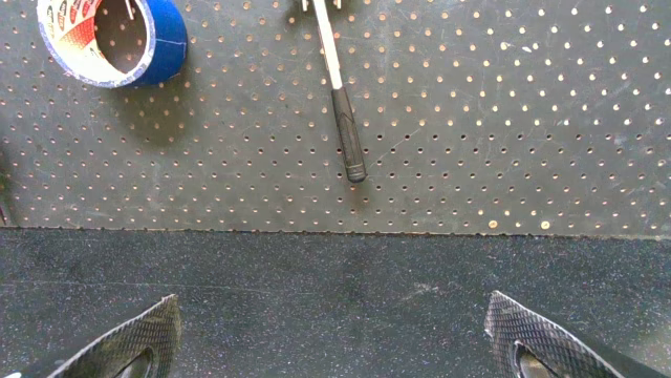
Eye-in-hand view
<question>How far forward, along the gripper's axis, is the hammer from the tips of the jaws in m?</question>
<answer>0.231 metres</answer>
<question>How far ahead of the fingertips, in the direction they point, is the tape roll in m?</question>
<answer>0.225 metres</answer>
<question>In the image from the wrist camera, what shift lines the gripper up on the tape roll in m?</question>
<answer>0.214 metres left / 0.069 metres up</answer>
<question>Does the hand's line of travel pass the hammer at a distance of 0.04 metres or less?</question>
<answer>nope</answer>
